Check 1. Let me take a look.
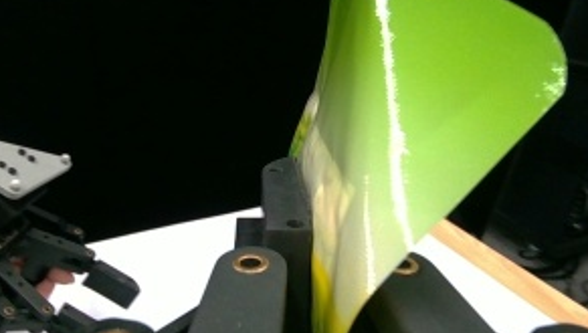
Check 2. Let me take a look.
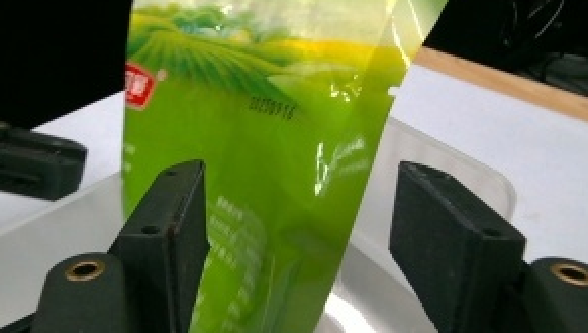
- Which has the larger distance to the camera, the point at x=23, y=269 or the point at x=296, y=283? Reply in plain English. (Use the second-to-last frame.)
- Of the point at x=23, y=269 and the point at x=296, y=283, the one with the larger depth is the point at x=23, y=269.
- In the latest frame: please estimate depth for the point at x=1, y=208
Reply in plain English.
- The camera's distance to the point at x=1, y=208 comes out to 0.317 m.
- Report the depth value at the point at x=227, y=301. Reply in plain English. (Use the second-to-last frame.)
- The distance from the camera to the point at x=227, y=301 is 0.064 m.
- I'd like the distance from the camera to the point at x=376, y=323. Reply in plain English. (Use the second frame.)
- The point at x=376, y=323 sits 0.232 m from the camera.
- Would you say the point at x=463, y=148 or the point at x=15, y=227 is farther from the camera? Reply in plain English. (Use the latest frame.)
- Of the point at x=463, y=148 and the point at x=15, y=227, the one farther from the camera is the point at x=463, y=148.
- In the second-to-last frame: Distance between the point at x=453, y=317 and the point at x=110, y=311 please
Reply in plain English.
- Taking depth into account, the point at x=453, y=317 and the point at x=110, y=311 are 0.391 m apart.
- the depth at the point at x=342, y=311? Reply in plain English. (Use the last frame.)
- The estimated depth of the point at x=342, y=311 from the camera is 0.239 m.
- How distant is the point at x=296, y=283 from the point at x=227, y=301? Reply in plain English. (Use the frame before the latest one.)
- Going straight from the point at x=227, y=301 to the point at x=296, y=283 covers 0.022 m.
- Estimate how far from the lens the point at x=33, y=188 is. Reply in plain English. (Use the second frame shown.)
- The point at x=33, y=188 has a depth from the camera of 0.207 m.
